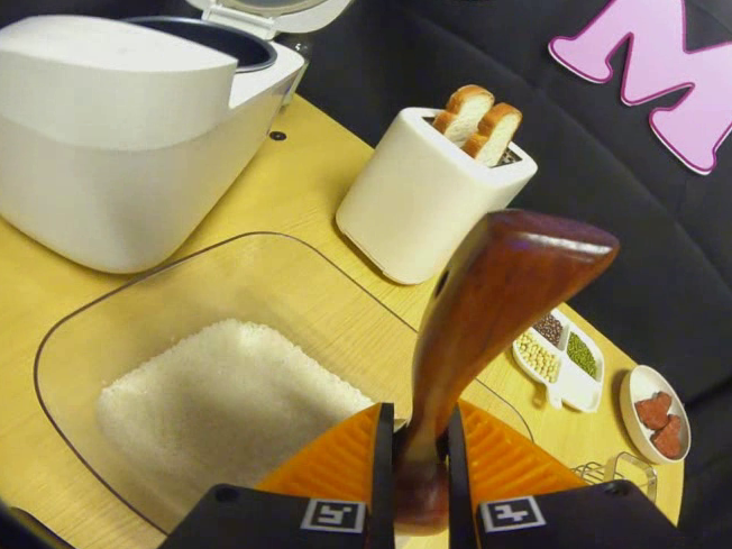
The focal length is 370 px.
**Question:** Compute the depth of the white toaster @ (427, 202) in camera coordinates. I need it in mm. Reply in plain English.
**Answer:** Along the camera's viewing axis, the white toaster @ (427, 202) is 305 mm out.

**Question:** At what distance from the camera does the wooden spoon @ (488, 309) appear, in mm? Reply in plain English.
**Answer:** The z-distance from the camera to the wooden spoon @ (488, 309) is 76 mm.

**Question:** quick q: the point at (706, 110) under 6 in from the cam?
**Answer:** Nope

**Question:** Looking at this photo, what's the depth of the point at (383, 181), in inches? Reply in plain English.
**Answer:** From where the picture was taken, the point at (383, 181) is about 12.7 in away.

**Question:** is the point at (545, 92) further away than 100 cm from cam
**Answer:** Nope

